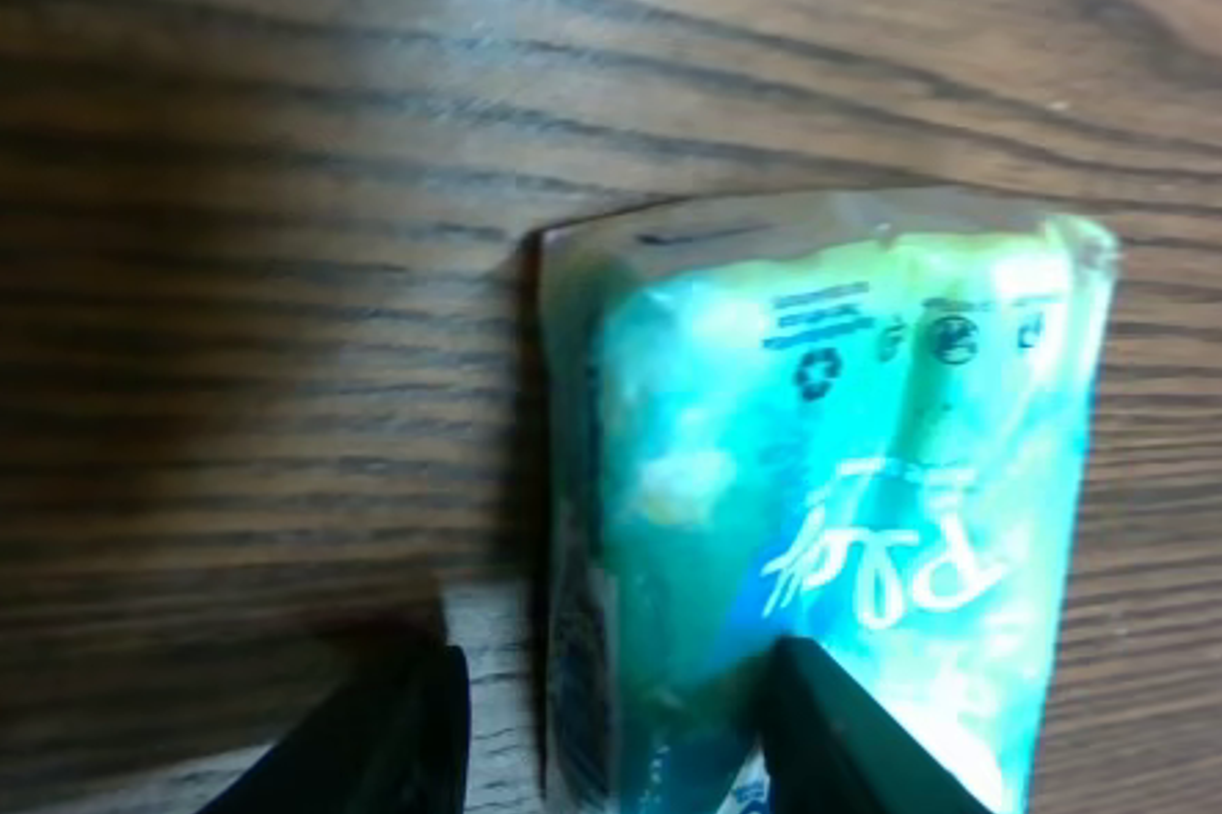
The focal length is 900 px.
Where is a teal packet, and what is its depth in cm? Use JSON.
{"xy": [820, 349], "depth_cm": 8.2}
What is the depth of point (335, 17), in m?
0.080
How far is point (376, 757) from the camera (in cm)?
6.9
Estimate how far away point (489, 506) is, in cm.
9.7
